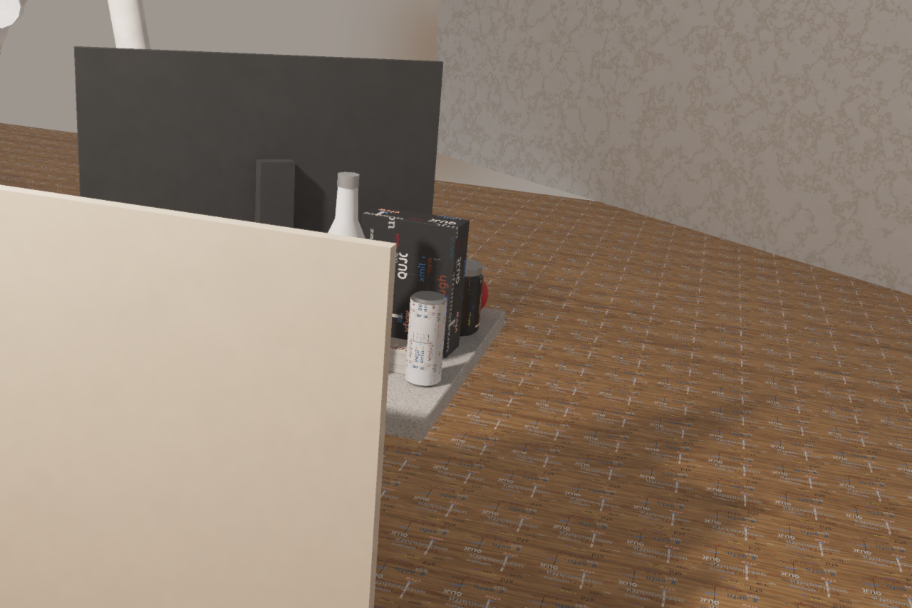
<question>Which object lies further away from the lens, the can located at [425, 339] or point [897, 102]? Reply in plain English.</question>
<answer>The more distant is point [897, 102].</answer>
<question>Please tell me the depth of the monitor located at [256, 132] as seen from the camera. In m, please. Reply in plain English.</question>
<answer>The monitor located at [256, 132] sits about 1.52 m away.</answer>
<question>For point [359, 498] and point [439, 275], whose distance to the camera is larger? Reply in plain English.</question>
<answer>I think point [439, 275].</answer>
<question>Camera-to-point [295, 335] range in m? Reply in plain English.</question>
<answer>The depth is 1.09 m.</answer>
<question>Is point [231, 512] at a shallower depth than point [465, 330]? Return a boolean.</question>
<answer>true</answer>
